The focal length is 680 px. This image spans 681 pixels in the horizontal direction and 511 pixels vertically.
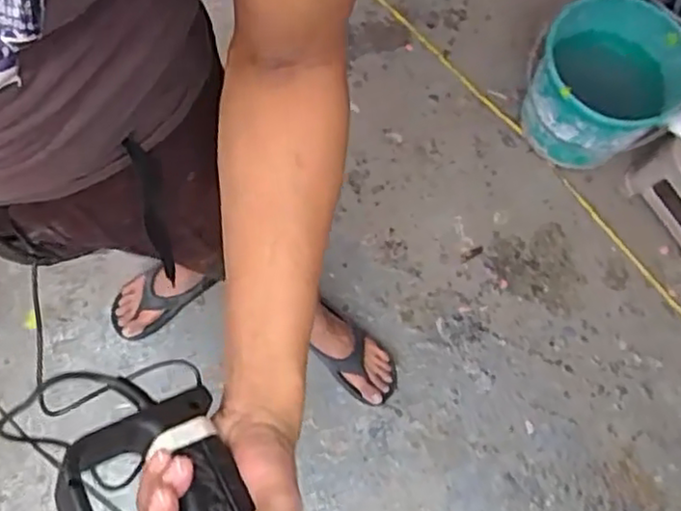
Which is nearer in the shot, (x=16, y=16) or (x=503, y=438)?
(x=16, y=16)

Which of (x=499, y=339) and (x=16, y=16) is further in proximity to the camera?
(x=499, y=339)

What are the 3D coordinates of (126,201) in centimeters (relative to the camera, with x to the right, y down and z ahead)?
(-19.0, -4.7, 59.6)

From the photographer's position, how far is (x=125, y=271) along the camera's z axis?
1.398 metres

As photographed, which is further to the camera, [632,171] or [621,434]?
[632,171]

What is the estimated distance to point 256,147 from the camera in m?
0.432

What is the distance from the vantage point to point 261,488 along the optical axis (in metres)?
0.382

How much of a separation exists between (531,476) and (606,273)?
449 millimetres

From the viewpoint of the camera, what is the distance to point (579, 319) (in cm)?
139.8

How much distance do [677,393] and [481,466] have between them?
1.373ft

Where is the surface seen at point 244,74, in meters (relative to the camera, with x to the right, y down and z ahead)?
(-0.061, -0.115, 0.431)

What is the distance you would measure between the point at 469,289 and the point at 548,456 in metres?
0.366

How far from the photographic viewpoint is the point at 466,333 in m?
1.405

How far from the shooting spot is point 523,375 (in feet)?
4.483

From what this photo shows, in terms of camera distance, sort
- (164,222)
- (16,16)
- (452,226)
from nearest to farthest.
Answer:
1. (16,16)
2. (164,222)
3. (452,226)

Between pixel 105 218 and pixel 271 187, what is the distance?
0.240 meters

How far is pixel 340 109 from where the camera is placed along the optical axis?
1.442ft

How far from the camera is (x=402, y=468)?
1331 mm

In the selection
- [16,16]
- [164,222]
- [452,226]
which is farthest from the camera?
[452,226]

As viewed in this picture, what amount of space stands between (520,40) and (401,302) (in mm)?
672

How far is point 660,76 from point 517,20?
15.70 inches

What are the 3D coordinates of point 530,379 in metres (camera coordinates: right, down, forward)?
(0.381, 0.250, 1.367)

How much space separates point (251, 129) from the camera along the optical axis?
0.432 m
